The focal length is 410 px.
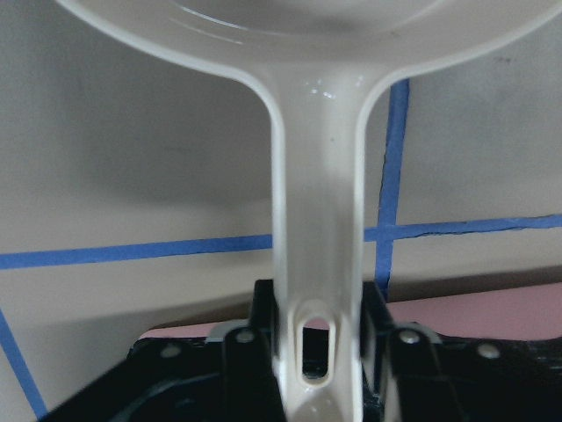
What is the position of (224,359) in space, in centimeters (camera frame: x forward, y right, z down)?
(9.8, -1.5, 3.6)

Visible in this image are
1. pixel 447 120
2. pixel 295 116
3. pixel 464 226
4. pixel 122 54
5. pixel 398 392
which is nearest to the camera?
pixel 398 392

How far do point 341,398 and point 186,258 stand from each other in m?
0.114

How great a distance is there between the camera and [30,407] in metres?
0.252

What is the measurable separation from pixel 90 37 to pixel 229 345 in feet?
0.496

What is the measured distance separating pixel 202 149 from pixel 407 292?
5.79 inches

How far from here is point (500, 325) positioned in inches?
9.01

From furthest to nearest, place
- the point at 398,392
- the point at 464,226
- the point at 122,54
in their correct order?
the point at 464,226
the point at 122,54
the point at 398,392

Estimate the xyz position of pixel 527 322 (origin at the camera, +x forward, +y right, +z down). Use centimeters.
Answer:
(22.9, 13.7, 6.3)

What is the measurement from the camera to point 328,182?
14.3 cm

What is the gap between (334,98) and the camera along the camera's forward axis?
14.0 cm

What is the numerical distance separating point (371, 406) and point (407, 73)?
12.5 centimetres

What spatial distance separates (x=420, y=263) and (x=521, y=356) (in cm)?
14.2

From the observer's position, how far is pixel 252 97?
7.70 inches

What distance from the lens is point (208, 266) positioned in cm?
22.8

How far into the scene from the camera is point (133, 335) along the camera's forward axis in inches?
9.47

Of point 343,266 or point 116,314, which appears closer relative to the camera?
point 343,266

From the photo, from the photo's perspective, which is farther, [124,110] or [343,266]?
[124,110]

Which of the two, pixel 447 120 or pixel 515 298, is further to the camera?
pixel 515 298

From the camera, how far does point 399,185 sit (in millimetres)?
219

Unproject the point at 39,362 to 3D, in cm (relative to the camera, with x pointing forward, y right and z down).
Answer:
(24.1, -14.7, 9.1)

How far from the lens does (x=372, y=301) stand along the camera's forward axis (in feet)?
0.438

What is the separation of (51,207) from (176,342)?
14.4 centimetres
